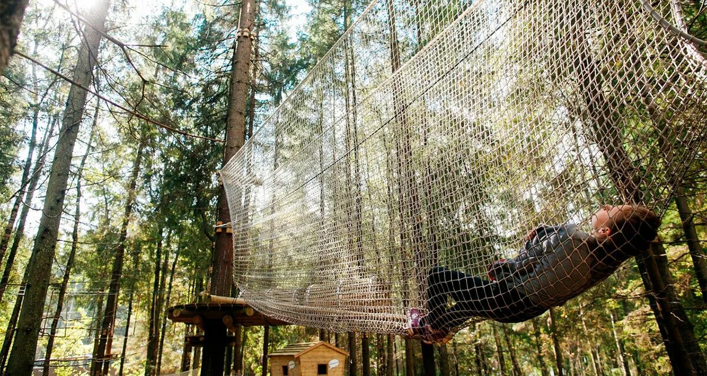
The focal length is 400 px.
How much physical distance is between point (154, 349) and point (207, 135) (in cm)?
688

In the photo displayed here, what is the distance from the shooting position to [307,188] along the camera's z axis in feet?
8.64

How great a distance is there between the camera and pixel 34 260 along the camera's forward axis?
4480mm

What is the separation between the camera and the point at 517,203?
4.63 ft

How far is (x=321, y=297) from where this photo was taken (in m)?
2.35

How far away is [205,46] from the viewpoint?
778 cm

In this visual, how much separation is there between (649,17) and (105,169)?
9.65 metres

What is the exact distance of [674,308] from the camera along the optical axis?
13.4 feet

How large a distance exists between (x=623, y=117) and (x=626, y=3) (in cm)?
32

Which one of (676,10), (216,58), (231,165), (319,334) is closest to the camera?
(676,10)

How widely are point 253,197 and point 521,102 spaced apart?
8.45 ft

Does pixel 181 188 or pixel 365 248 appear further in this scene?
pixel 181 188

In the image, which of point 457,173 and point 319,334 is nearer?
point 457,173

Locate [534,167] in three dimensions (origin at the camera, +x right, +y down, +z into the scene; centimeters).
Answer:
(61, -7, 136)

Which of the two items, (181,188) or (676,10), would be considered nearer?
(676,10)

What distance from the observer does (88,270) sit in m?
10.0

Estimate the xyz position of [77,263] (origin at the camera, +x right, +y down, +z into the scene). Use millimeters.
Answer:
(-7048, 1933, 10336)

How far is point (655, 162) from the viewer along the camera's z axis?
1072 millimetres

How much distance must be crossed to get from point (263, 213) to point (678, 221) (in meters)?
7.94

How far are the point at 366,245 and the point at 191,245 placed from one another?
298 inches

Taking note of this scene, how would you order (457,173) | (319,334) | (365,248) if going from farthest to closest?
(319,334), (365,248), (457,173)

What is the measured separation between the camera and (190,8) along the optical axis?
7.77 metres

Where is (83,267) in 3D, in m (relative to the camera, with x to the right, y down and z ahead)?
(-6.84, 2.02, 10.24)
